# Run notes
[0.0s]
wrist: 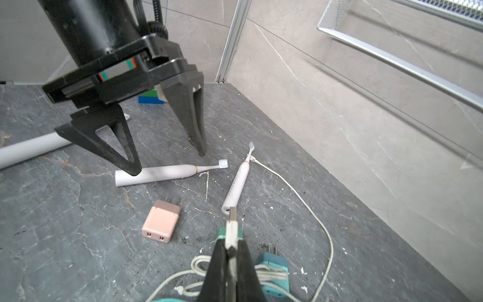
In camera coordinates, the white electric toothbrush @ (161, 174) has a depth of 11.6 in.
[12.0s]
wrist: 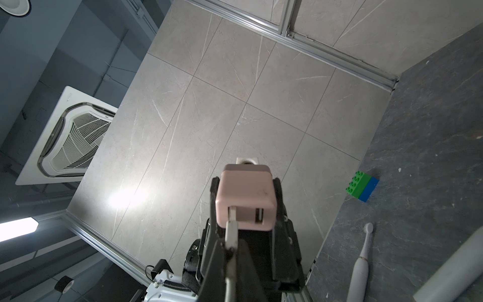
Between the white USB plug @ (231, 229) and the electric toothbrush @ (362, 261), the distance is 16.4 in.
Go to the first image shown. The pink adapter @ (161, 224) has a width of 1.6 in.
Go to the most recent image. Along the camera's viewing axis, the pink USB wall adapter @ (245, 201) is 4.2 in out.
